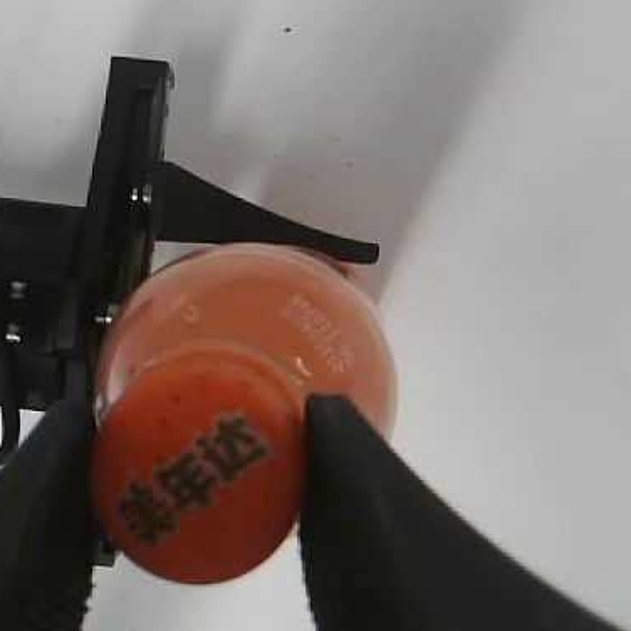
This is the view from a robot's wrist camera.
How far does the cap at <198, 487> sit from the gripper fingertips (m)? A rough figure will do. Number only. 0.01
